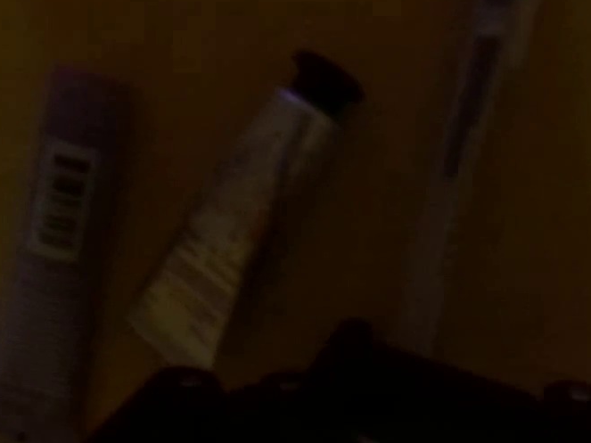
In physical terms, which is narrower: the black cap near (323, 86) or the purple tube?
The black cap

In terms of the image's left and right, which way does the purple tube go to reach the black cap near (323, 86)?
Right

In the image, should the black cap near (323, 86) move up or down to reach the purple tube?
Down

